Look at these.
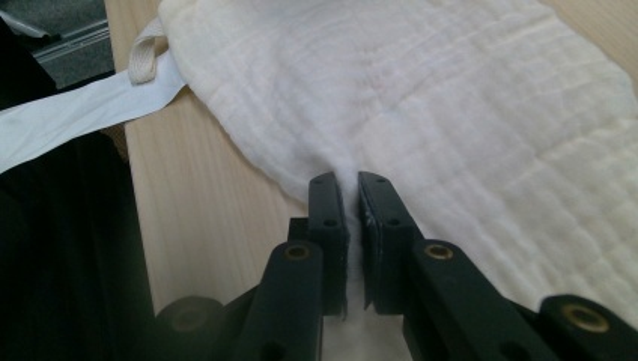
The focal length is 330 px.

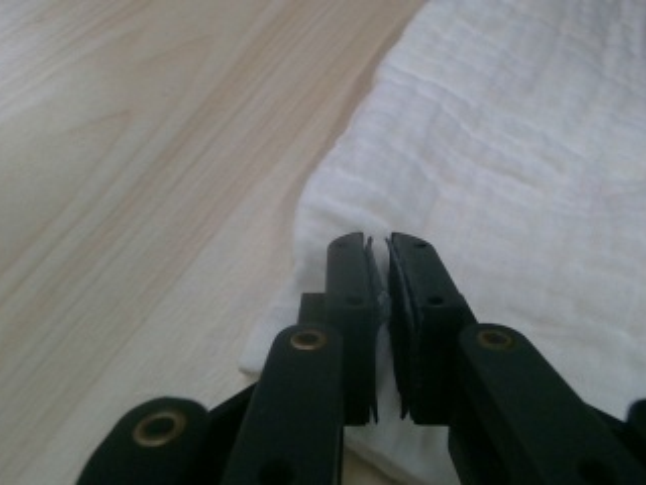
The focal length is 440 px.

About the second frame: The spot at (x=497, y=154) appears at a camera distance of 0.122 m.
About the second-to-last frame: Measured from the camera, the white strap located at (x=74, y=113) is 0.142 m away.
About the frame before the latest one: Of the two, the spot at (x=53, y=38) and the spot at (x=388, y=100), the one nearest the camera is the spot at (x=388, y=100).
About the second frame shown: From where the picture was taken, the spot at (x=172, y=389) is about 0.101 m away.
